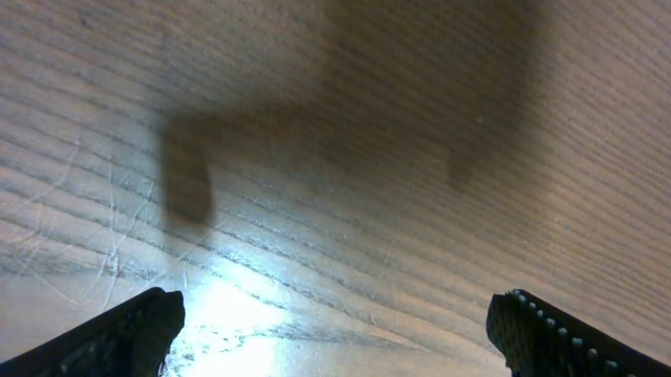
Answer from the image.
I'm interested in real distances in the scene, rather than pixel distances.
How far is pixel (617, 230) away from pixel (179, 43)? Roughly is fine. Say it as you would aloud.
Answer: Twenty centimetres.
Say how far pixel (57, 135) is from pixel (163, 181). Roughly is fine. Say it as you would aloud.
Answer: Three centimetres.
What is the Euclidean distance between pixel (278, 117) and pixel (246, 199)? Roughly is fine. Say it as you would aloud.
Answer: Three centimetres.
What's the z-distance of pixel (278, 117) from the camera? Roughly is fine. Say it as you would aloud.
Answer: Twelve centimetres.
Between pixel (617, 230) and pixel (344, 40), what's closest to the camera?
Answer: Pixel (344, 40).
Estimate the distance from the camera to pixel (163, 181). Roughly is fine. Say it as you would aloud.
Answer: Eleven centimetres.
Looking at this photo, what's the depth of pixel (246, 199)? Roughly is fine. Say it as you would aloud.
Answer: Twelve centimetres.
